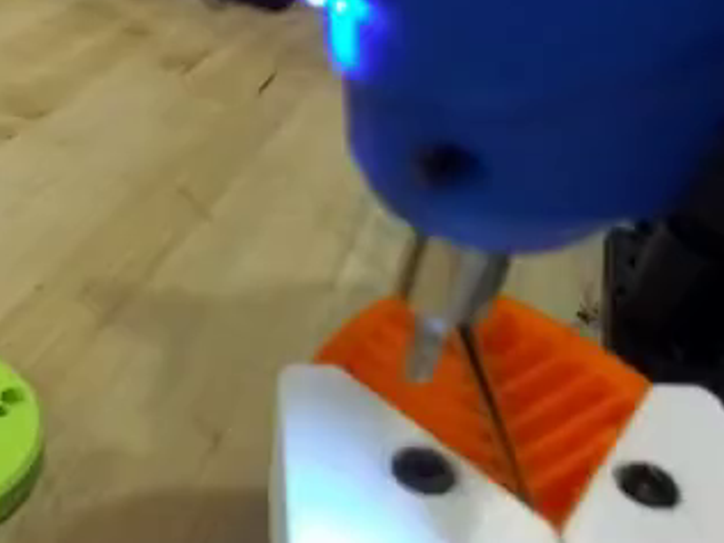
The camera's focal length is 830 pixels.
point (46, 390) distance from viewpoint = 35.9 cm
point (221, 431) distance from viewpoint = 36.9 cm
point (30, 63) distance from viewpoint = 60.6 cm
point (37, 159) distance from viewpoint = 50.5 cm
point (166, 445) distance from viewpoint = 35.4 cm
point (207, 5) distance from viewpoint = 80.1 cm
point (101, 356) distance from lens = 38.5 cm
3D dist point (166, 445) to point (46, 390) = 6.0 cm
